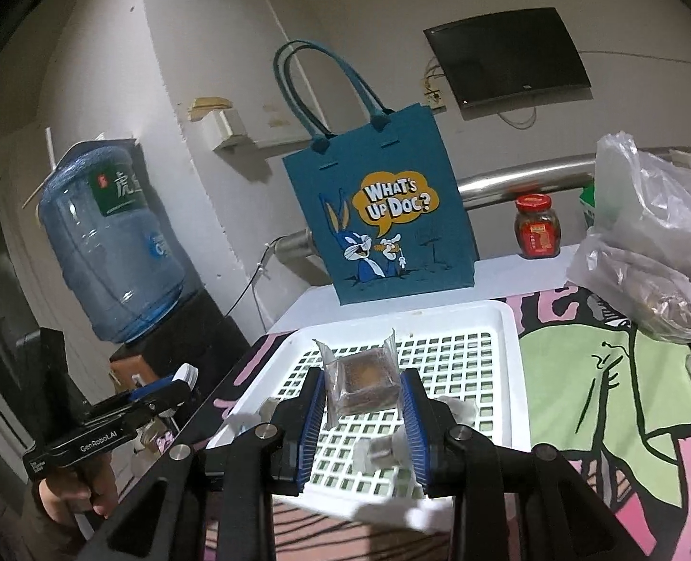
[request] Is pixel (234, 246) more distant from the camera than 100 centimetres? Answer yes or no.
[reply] no
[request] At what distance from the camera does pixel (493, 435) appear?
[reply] Roughly 18.8 centimetres.
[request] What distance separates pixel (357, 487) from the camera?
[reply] Somewhere near 19.4 centimetres.
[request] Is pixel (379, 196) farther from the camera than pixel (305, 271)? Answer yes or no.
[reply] no
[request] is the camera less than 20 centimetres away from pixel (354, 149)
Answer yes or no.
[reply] no
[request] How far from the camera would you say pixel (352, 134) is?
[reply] 42.8 centimetres.
